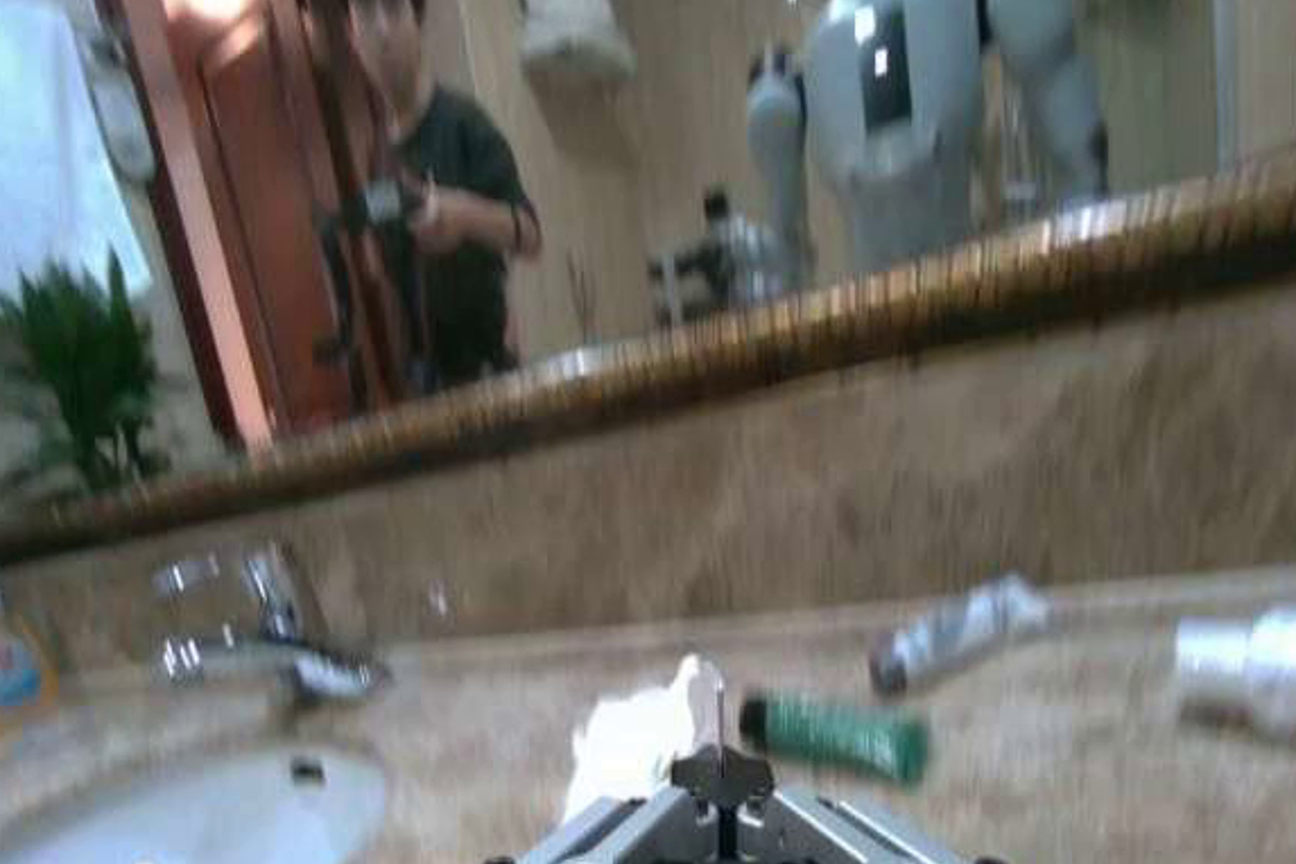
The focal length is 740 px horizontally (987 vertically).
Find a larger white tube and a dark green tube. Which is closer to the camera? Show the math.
Larger white tube: pixel (1288, 670), depth ≈ 31.6 cm
Dark green tube: pixel (837, 733), depth ≈ 38.9 cm
Comparison: 31.6 < 38.9
Closer: larger white tube
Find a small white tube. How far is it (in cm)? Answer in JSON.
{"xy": [955, 632], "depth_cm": 44.3}
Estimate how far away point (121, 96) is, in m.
1.518
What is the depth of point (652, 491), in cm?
59.1
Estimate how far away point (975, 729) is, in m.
0.390
